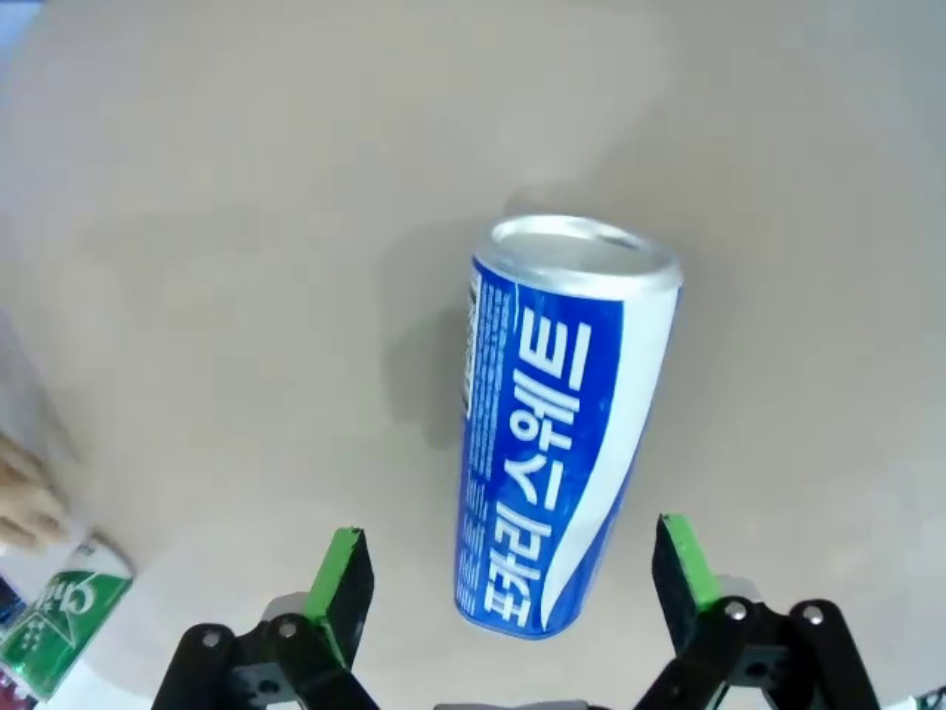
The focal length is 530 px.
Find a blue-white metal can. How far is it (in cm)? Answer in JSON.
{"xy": [572, 295], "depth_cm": 10.7}
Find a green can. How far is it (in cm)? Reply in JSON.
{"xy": [61, 621], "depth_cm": 26.0}
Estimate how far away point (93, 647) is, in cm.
50.1
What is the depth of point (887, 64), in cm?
10.3
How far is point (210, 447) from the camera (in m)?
0.233
